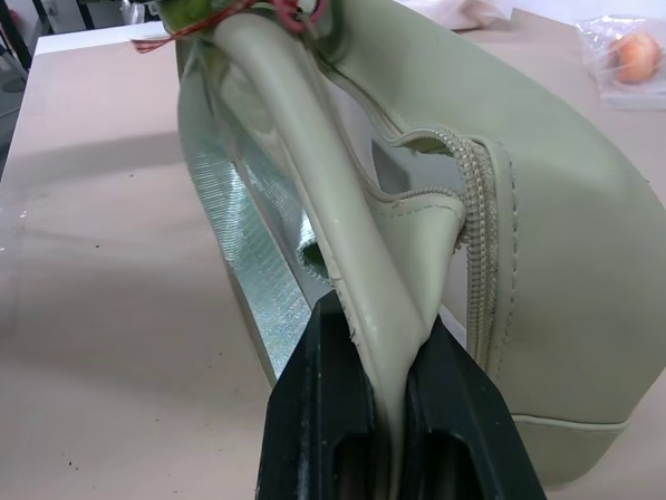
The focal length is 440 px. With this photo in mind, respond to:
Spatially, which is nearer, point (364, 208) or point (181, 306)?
point (364, 208)

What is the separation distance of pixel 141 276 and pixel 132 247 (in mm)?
34

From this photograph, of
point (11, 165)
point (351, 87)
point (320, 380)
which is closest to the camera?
point (320, 380)

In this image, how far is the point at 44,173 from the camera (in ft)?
1.236

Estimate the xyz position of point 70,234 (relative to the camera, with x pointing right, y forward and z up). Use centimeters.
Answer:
(-18.9, 31.3, 1.1)

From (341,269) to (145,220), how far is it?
0.958 feet

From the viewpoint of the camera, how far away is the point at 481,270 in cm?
8.4

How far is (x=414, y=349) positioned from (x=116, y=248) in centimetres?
28.5

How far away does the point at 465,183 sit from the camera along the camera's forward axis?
84 millimetres

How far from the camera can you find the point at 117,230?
316 mm

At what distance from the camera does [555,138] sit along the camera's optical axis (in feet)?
0.319

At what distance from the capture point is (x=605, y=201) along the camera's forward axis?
0.091 m

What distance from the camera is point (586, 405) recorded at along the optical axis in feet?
0.352

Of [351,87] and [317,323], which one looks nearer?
[317,323]

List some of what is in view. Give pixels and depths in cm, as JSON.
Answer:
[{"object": "strap", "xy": [341, 242], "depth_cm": 7.1}]

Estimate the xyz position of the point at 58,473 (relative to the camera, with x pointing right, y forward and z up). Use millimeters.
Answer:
(-118, 185, -96)

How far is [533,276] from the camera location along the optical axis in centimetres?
8.8

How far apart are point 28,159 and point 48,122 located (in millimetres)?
77
